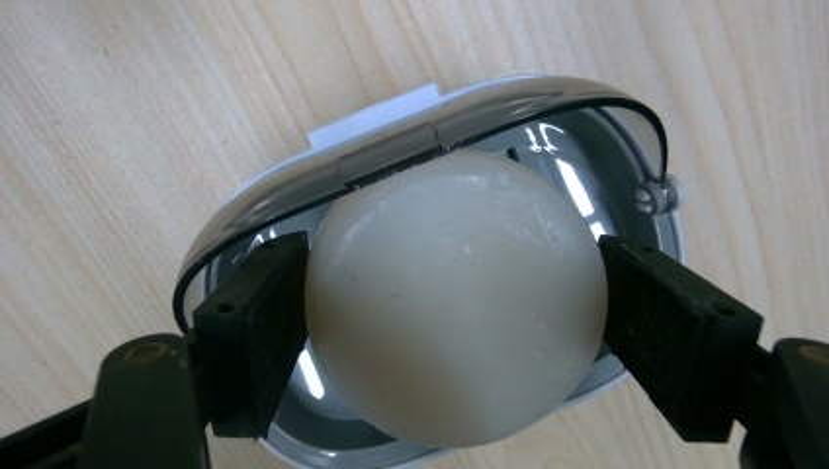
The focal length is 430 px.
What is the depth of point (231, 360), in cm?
6.5
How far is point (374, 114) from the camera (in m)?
0.140
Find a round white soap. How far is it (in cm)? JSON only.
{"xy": [456, 288], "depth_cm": 7.6}
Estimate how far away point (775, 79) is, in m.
0.153
